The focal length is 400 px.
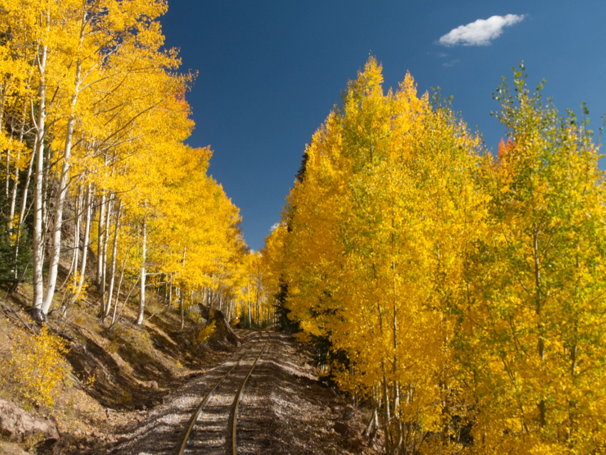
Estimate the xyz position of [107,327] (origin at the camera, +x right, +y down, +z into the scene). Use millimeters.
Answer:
(-8250, 4177, 16424)

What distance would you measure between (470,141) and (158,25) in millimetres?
9467

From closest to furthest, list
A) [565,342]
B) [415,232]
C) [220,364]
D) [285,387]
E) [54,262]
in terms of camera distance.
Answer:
[565,342] → [415,232] → [54,262] → [285,387] → [220,364]

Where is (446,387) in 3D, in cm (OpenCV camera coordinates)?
(299, 336, 923)

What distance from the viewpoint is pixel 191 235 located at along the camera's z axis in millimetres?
20141

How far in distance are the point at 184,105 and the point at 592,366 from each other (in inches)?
526

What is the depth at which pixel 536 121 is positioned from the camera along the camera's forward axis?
26.3 ft

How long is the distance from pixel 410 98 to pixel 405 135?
5.37 feet

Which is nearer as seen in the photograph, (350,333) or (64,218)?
(350,333)

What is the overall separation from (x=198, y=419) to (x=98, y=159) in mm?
8300

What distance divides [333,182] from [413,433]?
8365 millimetres

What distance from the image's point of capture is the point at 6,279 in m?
11.5

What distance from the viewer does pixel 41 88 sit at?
32.4ft

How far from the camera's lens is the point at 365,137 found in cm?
1477

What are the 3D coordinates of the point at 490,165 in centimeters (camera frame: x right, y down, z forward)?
(430, -148, 974)

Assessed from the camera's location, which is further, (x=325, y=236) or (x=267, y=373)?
(x=267, y=373)

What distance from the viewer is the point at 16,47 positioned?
997 centimetres

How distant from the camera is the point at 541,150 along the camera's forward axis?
7.75 metres

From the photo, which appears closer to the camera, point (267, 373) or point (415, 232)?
point (415, 232)

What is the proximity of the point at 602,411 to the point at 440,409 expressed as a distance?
8.53 feet

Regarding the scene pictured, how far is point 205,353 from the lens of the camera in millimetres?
24381

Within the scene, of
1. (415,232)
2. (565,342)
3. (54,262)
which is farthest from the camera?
(54,262)

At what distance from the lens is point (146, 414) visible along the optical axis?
1187 cm
